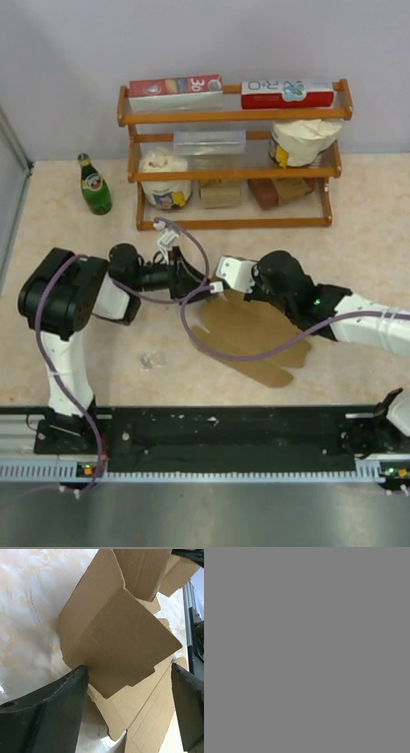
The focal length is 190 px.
From the jaws, how far left or right is the box at x=115, y=634?
left by 0.8 centimeters

